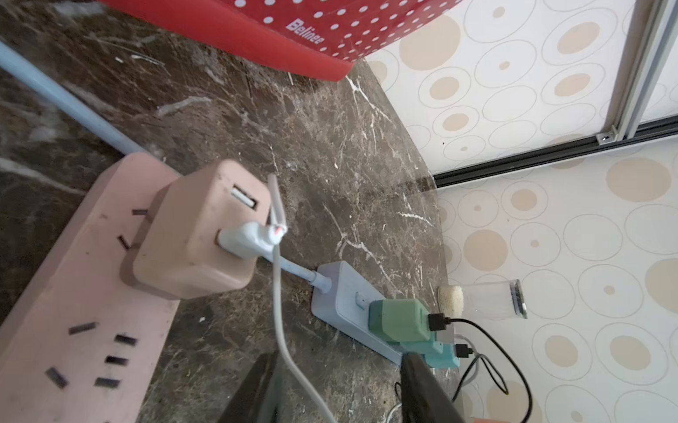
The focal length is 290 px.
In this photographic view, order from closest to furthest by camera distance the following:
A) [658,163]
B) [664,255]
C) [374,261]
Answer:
1. [374,261]
2. [664,255]
3. [658,163]

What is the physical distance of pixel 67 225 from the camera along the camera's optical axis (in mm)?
121

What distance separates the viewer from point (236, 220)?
0.343 feet

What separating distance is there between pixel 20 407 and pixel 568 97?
2.731 ft

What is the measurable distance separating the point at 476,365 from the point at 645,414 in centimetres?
28.6

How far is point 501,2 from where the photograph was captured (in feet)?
1.50

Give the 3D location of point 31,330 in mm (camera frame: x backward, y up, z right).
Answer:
(-89, -33, -92)

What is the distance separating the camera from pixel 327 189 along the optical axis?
306 mm

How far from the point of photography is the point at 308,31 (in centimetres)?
21.2

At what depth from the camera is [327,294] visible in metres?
0.24

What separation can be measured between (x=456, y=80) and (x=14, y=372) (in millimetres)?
670

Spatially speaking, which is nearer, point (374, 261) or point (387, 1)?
point (387, 1)

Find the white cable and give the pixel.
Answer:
[281,335]

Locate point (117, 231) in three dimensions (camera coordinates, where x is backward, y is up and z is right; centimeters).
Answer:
(-11.2, -0.7, -8.4)

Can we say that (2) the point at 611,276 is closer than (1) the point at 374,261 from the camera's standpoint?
No

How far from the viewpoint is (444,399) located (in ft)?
0.24

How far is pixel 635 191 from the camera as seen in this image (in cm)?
66.5

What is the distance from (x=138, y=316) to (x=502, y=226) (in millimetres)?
841
